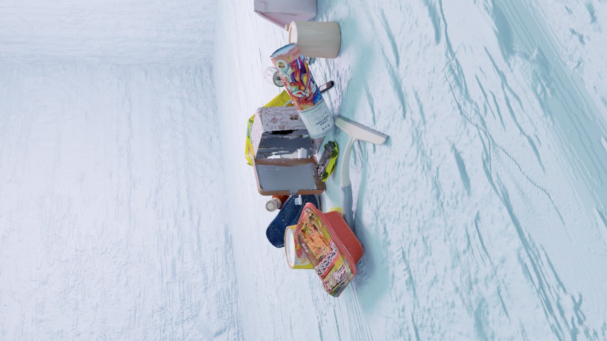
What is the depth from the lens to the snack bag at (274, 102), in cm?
135.6
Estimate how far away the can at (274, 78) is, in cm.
146.5
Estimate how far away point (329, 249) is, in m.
0.92
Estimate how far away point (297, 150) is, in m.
1.28
